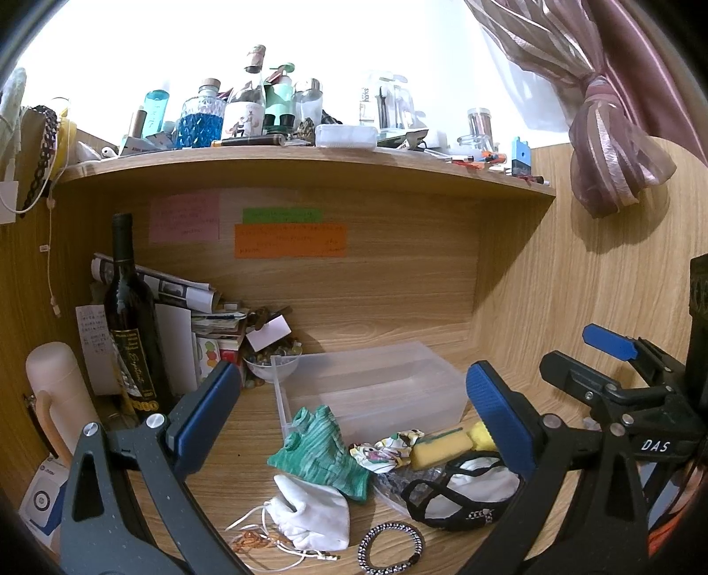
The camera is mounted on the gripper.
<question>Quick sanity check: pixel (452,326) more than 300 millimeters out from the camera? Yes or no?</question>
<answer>Yes.</answer>
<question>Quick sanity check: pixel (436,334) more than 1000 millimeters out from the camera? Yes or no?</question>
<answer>No.</answer>
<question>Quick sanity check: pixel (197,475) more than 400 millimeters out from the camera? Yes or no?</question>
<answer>No.</answer>
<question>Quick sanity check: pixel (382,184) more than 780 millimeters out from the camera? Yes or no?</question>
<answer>No.</answer>
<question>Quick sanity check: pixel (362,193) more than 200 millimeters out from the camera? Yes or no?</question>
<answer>Yes.</answer>
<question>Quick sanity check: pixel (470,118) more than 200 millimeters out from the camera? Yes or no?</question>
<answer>Yes.</answer>
